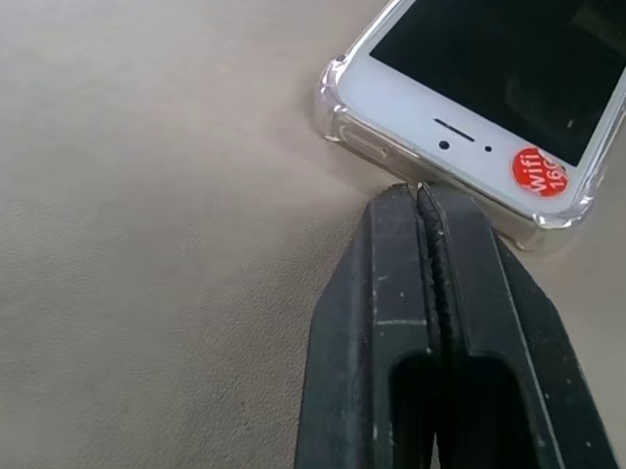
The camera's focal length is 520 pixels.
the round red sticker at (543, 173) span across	1 centimeter
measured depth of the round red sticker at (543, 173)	10 centimeters
